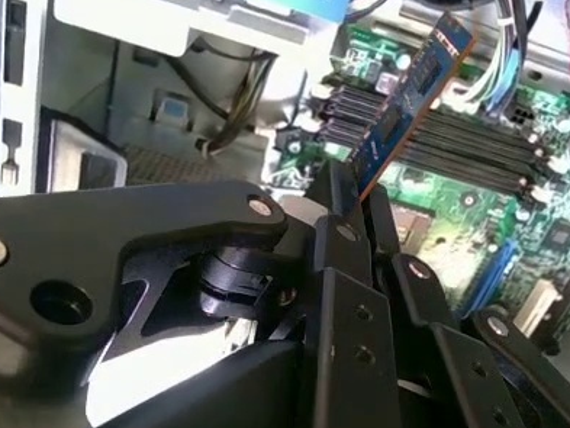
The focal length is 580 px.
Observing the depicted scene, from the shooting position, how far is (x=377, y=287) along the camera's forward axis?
4.63 inches

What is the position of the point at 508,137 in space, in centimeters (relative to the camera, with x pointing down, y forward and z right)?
(-4.6, 33.6, 13.4)

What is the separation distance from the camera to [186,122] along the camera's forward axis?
1.180 ft

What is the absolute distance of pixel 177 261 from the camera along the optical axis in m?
0.096

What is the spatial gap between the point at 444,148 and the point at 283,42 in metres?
0.196

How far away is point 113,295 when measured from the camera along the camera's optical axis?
0.245 ft

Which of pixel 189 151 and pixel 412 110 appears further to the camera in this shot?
pixel 189 151

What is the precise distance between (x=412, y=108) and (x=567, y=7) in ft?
0.753

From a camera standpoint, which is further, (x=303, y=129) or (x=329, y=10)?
(x=303, y=129)

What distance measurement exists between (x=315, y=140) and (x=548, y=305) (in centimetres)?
20.4

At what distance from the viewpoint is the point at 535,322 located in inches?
15.57

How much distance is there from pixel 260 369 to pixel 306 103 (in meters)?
0.270

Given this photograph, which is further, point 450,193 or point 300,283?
point 450,193

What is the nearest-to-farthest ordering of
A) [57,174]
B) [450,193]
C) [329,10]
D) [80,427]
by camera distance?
[80,427] < [329,10] < [57,174] < [450,193]

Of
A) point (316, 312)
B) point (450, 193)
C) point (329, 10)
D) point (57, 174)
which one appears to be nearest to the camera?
point (316, 312)

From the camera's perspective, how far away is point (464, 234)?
378 millimetres

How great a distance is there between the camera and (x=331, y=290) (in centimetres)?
9.4

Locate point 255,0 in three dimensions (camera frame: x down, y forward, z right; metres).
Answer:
(-0.064, 0.173, -0.008)

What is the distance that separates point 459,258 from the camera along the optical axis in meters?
0.388

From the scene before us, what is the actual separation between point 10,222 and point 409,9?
0.286m

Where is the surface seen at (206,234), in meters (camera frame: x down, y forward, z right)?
(0.003, 0.098, -0.013)

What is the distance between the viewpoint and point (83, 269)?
76mm
